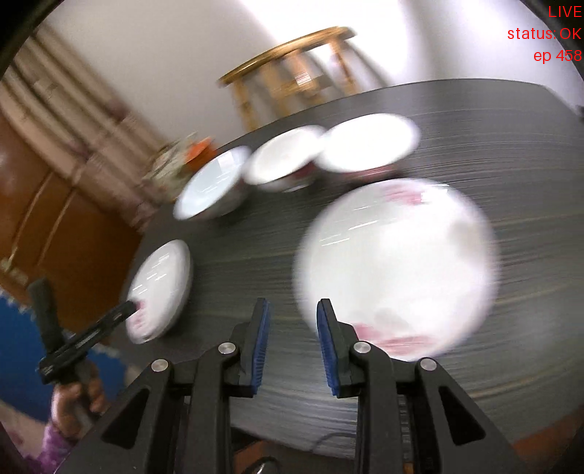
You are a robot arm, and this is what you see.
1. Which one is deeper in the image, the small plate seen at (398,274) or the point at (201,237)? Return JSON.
{"result": "point at (201,237)"}
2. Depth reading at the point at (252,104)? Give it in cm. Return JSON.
{"result_cm": 59.6}
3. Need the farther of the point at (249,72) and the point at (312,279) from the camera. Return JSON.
{"result": "point at (249,72)"}
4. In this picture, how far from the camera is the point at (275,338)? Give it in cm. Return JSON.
{"result_cm": 20.7}
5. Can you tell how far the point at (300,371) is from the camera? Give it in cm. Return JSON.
{"result_cm": 18.3}
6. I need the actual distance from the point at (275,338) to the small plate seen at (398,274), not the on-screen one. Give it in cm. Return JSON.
{"result_cm": 13.1}
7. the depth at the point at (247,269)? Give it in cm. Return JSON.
{"result_cm": 26.5}
